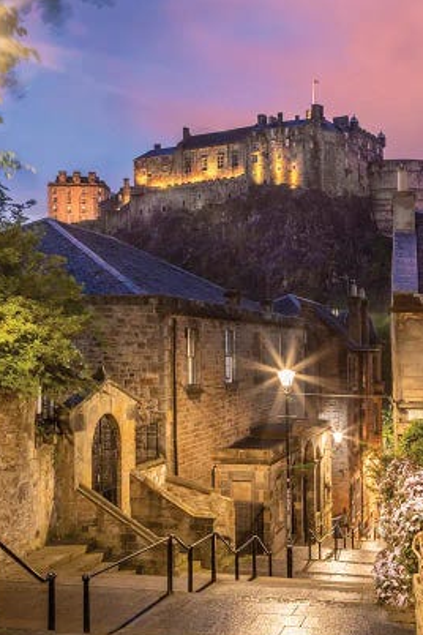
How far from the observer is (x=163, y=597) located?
37.9 ft

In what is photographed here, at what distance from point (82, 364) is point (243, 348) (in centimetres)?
1222

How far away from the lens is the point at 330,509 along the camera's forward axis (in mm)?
35456

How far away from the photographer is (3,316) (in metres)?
13.3

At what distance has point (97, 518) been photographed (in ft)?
52.8

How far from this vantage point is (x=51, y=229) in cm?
2541

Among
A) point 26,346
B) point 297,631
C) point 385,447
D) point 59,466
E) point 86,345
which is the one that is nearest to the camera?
point 297,631

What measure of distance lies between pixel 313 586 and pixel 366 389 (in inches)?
1220

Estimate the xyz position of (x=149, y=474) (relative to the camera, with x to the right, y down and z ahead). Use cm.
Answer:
(-142, 356, 1976)

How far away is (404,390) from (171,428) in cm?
613

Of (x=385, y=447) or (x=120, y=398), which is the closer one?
(x=120, y=398)

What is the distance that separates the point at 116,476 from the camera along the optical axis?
734 inches

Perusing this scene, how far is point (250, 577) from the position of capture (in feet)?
51.8

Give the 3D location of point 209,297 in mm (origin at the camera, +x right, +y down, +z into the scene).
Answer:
(-73, -653, 27164)

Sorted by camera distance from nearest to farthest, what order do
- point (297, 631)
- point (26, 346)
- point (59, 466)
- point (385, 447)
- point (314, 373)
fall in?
1. point (297, 631)
2. point (26, 346)
3. point (59, 466)
4. point (385, 447)
5. point (314, 373)

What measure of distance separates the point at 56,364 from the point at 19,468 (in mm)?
1789

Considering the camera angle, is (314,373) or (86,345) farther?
(314,373)

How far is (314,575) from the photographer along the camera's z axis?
701 inches

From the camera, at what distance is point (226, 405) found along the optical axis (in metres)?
25.8

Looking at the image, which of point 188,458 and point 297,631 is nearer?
point 297,631

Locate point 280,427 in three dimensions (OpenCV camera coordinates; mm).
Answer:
(2476, 3903, 30807)

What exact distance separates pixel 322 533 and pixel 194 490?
13.9 meters

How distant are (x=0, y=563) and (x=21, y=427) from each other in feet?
6.97
